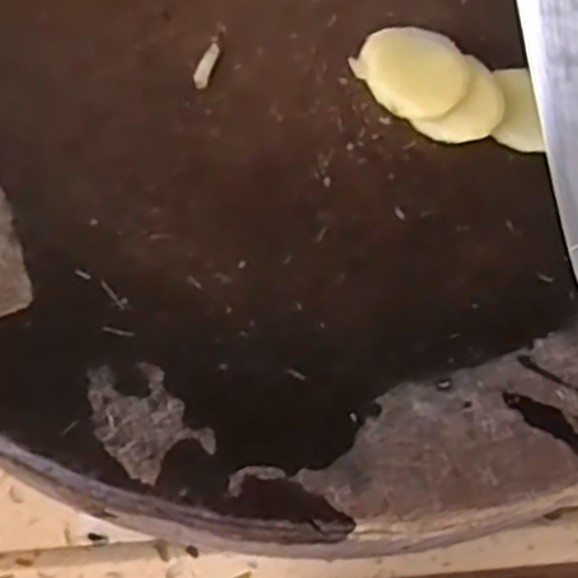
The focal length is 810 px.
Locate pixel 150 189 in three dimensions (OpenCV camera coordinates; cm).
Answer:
(-3.7, -2.7, 22.1)

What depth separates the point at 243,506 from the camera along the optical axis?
187 millimetres

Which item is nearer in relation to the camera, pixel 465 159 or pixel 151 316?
pixel 151 316

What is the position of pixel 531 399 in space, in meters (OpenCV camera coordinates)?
(0.061, 0.028, 0.203)

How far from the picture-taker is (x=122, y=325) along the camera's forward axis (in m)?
0.203

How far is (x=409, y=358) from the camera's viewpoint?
20.6cm

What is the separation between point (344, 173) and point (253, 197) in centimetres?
2.7

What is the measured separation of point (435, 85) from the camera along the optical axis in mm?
232

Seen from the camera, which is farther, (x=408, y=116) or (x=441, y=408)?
(x=408, y=116)

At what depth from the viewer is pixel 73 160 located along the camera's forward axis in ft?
0.730

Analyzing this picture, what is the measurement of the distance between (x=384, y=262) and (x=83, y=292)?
0.078 meters

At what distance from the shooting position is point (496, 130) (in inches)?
9.25

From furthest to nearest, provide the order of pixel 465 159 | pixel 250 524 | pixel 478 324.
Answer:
pixel 465 159 → pixel 478 324 → pixel 250 524

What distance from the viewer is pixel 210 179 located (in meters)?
0.223

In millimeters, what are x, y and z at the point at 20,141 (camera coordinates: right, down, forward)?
(-73, -40, 224)

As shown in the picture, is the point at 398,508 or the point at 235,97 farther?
the point at 235,97

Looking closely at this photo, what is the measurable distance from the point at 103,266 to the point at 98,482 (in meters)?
0.055

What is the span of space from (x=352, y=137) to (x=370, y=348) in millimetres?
65

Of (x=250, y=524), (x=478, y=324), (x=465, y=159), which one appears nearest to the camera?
(x=250, y=524)

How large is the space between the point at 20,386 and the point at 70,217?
0.047 metres

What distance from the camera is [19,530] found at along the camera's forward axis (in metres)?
0.224

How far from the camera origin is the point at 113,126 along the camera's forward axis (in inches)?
9.01

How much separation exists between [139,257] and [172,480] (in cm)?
5.9
